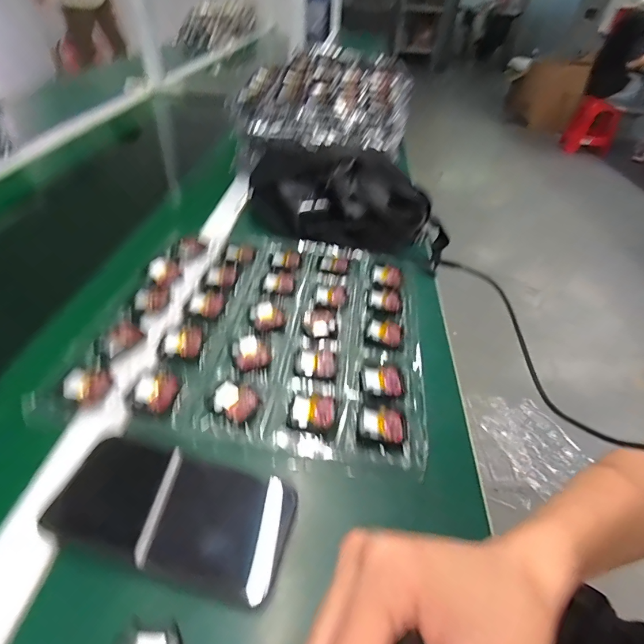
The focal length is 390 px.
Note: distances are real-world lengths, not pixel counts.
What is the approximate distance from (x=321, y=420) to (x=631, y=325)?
166.6cm

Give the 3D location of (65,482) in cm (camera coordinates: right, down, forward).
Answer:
(-18.1, 11.3, 27.5)

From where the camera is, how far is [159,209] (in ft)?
4.773

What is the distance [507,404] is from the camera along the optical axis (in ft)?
4.028

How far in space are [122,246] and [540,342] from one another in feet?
5.281

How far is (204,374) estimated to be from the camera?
0.377 metres

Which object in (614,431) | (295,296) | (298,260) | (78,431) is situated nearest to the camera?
(78,431)

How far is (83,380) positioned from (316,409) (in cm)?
20.8

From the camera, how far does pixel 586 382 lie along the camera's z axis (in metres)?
1.467

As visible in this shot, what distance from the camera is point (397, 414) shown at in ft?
1.138

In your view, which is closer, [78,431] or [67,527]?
[67,527]

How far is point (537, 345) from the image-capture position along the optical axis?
1469 millimetres

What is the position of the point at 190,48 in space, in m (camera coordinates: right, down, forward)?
(-0.658, -1.370, 1.955)

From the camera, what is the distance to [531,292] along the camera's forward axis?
159.1 cm

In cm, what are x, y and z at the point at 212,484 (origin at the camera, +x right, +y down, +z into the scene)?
(-7.9, 11.7, 28.3)

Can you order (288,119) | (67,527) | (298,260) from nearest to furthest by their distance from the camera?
(67,527)
(298,260)
(288,119)

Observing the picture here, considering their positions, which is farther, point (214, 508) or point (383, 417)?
point (383, 417)

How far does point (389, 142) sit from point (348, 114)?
0.085 meters

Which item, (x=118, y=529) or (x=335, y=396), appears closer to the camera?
(x=118, y=529)

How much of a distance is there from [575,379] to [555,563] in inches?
59.90

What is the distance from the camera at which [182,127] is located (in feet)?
4.245

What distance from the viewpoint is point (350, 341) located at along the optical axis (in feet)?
1.365

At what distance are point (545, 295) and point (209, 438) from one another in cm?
165.6
